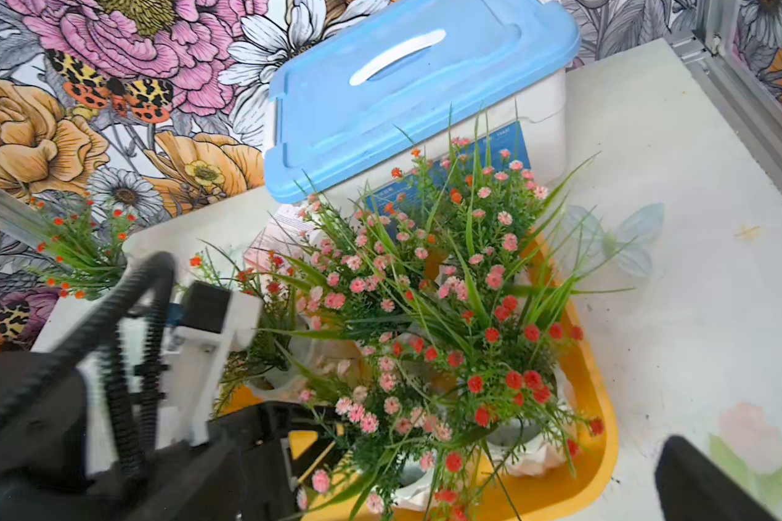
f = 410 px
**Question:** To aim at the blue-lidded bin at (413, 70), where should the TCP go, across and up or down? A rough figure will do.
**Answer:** Pointing the fingers straight at the blue-lidded bin at (413, 70) calls for a shift of 0.03 metres to the left and 0.03 metres up.

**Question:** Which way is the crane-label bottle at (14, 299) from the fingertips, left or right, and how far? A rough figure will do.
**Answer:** I can't tell, because I don't see any crane-label bottle.

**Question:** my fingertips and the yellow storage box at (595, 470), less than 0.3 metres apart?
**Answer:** Yes.

